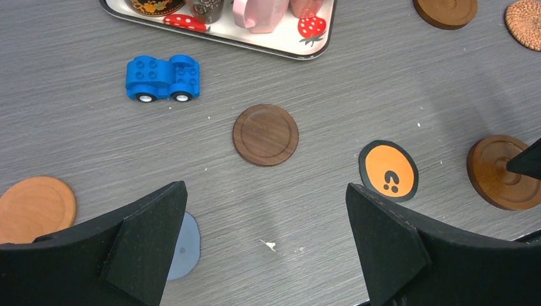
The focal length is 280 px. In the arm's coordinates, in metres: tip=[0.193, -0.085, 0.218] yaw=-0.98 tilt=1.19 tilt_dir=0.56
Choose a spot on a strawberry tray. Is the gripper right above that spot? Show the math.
Strawberry tray: at (291, 43)
Where the gripper would land: (254, 219)
Offset right in the picture ≈ 0.053 m
Offset up in the picture ≈ 0.266 m
Picture right, in the arm's axes = (cos(yaw), sin(yaw)) = (cos(-0.98), sin(-0.98)) = (0.557, -0.830)
Picture up, in the arm's axes = (-sin(yaw), cos(yaw)) = (0.830, 0.557)
Move = offset right × picture right + offset up × picture up = 0.053 × (0.557, -0.830) + 0.266 × (0.830, 0.557) = (0.250, 0.104) m
Goal = tip + move = (0.193, -0.085) + (0.250, 0.104) = (0.443, 0.019) m
Distance to move = √(0.250² + 0.104²) = 0.271 m
Lined up (within 0.02 m)? 0.271 ≥ 0.02, so no
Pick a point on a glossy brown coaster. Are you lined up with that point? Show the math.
Glossy brown coaster: at (265, 131)
Where the gripper would land: (254, 219)
Offset right in the picture ≈ 0.013 m
Offset up in the picture ≈ 0.118 m
Picture right, in the arm's axes = (cos(yaw), sin(yaw)) = (cos(-0.98), sin(-0.98)) = (0.557, -0.830)
Picture up, in the arm's axes = (-sin(yaw), cos(yaw)) = (0.830, 0.557)
Move = offset right × picture right + offset up × picture up = 0.013 × (0.557, -0.830) + 0.118 × (0.830, 0.557) = (0.105, 0.055) m
Goal = tip + move = (0.193, -0.085) + (0.105, 0.055) = (0.298, -0.030) m
Distance to move = √(0.105² + 0.055²) = 0.119 m
Lined up (within 0.02 m)? 0.119 ≥ 0.02, so no
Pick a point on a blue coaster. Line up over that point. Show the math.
Blue coaster: at (186, 255)
Where the gripper would land: (254, 219)
Offset right in the picture ≈ -0.080 m
Offset up in the picture ≈ -0.042 m
Picture right, in the arm's axes = (cos(yaw), sin(yaw)) = (cos(-0.98), sin(-0.98)) = (0.557, -0.830)
Picture up, in the arm's axes = (-sin(yaw), cos(yaw)) = (0.830, 0.557)
Move = offset right × picture right + offset up × picture up = -0.080 × (0.557, -0.830) + (-0.042) × (0.830, 0.557) = (-0.079, 0.043) m
Goal = tip + move = (0.193, -0.085) + (-0.079, 0.043) = (0.114, -0.042) m
Distance to move = √((-0.079)² + 0.043²) = 0.090 m
Lined up to begin with (within 0.02 m)? 0.090 ≥ 0.02, so no
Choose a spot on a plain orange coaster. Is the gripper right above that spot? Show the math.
Plain orange coaster: at (38, 204)
Where the gripper would land: (254, 219)
Offset right in the picture ≈ -0.260 m
Offset up in the picture ≈ 0.015 m
Picture right, in the arm's axes = (cos(yaw), sin(yaw)) = (cos(-0.98), sin(-0.98)) = (0.557, -0.830)
Picture up, in the arm's axes = (-sin(yaw), cos(yaw)) = (0.830, 0.557)
Move = offset right × picture right + offset up × picture up = -0.260 × (0.557, -0.830) + 0.015 × (0.830, 0.557) = (-0.132, 0.224) m
Goal = tip + move = (0.193, -0.085) + (-0.132, 0.224) = (0.061, 0.139) m
Distance to move = √((-0.132)² + 0.224²) = 0.260 m
Lined up (within 0.02 m)? 0.260 ≥ 0.02, so no
